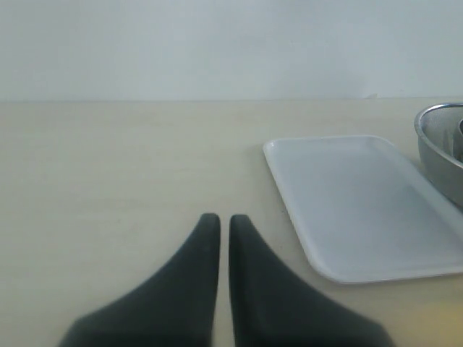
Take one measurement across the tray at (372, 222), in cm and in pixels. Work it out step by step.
Actual span ~ 19.3 cm
Edges: (288, 212), (453, 205)
Apparent span = sqrt((453 - 288)**2 + (212 - 205)**2) = 165 px
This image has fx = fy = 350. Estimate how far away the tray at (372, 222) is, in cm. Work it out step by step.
Distance from the camera = focal length * actual span / apparent span = 350 * 19.3 / 165 = 40.9 cm
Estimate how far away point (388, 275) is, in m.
0.33
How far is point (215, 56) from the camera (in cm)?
63.7
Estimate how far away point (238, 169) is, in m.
0.48
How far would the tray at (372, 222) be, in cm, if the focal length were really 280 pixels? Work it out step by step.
Distance from the camera = focal length * actual span / apparent span = 280 * 19.3 / 165 = 32.8 cm
